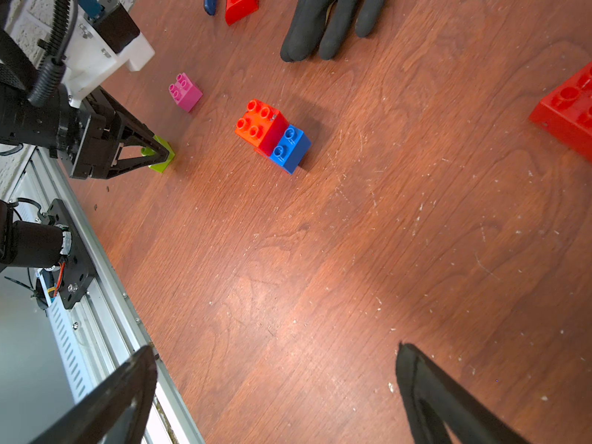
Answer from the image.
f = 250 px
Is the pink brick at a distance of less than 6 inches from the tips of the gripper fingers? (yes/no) no
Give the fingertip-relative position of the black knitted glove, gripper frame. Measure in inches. right: 1.1, up: 5.1, forward: 8.9
